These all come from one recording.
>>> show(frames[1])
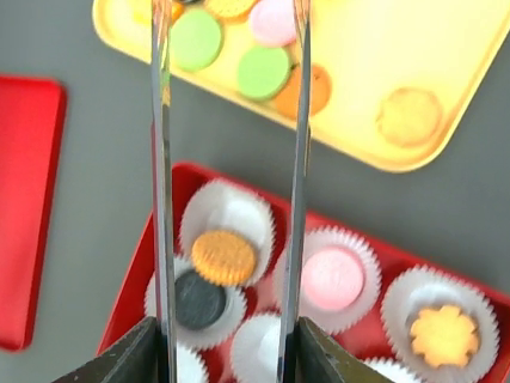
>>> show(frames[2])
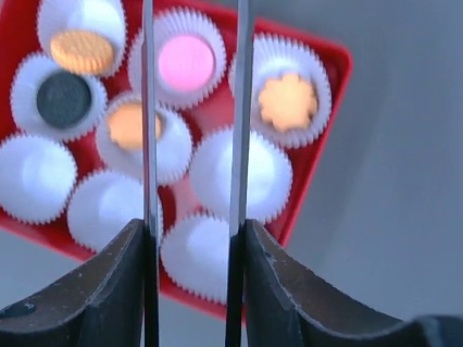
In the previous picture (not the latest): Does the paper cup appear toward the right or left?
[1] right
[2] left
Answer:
1
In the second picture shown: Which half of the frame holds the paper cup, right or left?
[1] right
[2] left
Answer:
2
